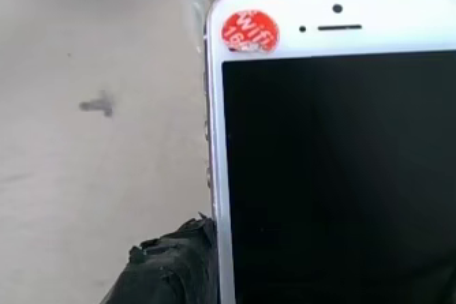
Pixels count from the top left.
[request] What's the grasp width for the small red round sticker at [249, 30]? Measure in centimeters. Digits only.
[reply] 1.2
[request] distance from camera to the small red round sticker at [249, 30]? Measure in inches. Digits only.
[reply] 4.4
